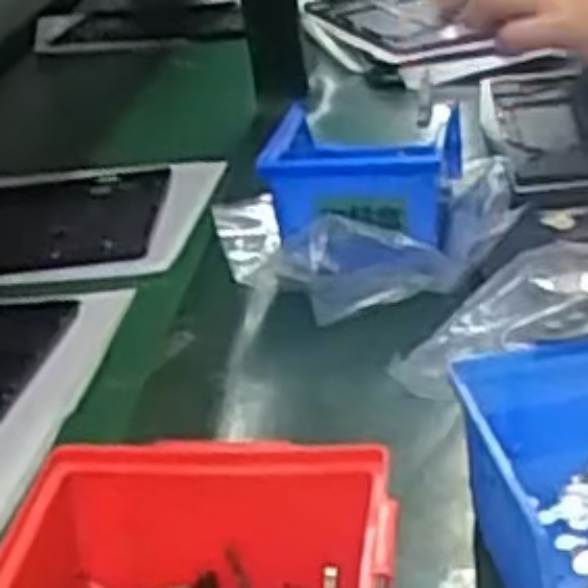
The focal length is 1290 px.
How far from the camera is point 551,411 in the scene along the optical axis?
0.512m

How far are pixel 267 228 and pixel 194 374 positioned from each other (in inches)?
7.43

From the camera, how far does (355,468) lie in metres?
0.452

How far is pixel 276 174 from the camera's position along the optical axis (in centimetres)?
72.2

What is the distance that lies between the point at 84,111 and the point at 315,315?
30.42 inches

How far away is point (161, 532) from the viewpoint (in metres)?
0.468

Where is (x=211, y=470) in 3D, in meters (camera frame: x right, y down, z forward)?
(-0.029, 0.061, 0.463)

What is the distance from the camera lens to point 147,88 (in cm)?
136.8

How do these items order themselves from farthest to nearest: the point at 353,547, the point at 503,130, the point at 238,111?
the point at 238,111
the point at 503,130
the point at 353,547

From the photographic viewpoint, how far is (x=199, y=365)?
2.115 feet

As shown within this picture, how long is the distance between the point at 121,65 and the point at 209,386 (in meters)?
0.803

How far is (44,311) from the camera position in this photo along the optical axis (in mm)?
760

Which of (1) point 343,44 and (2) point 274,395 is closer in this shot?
(2) point 274,395

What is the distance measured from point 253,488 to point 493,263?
0.273 metres

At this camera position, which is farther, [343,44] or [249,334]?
[343,44]

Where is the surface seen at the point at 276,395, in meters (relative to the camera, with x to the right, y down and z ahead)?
(-0.008, 0.048, 0.630)

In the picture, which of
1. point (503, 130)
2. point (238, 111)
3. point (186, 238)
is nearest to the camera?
point (186, 238)

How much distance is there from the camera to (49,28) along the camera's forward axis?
1.452 m

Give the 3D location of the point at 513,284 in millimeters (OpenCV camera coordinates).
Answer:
(108, -5, 631)

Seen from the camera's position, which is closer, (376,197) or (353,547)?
(353,547)

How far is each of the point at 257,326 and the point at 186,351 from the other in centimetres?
4.9

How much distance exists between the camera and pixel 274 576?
466 millimetres

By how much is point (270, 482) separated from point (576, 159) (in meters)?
0.477
